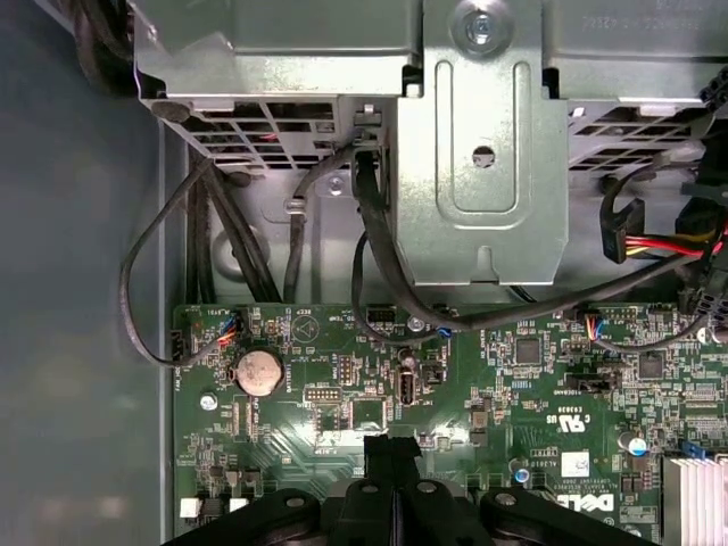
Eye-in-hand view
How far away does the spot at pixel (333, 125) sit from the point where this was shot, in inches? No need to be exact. 6 in.
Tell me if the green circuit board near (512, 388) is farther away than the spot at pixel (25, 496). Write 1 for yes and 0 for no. 1
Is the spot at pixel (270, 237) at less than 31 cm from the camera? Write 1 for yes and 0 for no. 1
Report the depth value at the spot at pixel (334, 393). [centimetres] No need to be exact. 21 cm.
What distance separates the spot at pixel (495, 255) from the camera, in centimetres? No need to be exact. 12 cm.
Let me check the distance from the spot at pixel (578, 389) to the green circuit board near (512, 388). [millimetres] 30 mm.
